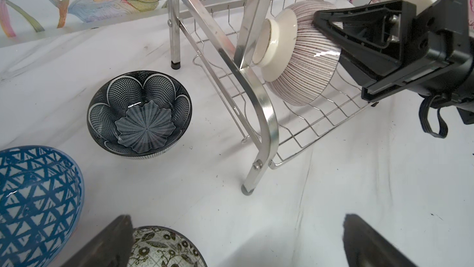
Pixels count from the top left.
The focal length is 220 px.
Carrying the black-and-white floral bowl at <139, 115> to the blue lattice bowl at <7, 207> means a horizontal move to the left in the frame.
Compared with the steel dish rack at <268, 114>, the jaws are further to the left in the image.
Vertical direction in the photo, the blue lattice bowl at <7, 207> to the steel dish rack at <268, 114>: up.
Sliding the blue lattice bowl at <7, 207> over to the black-and-white floral bowl at <139, 115> would move it in the image in this vertical direction: up.
Pushing the steel dish rack at <268, 114> to the black-and-white floral bowl at <139, 115> moves it, in depth from the camera, farther
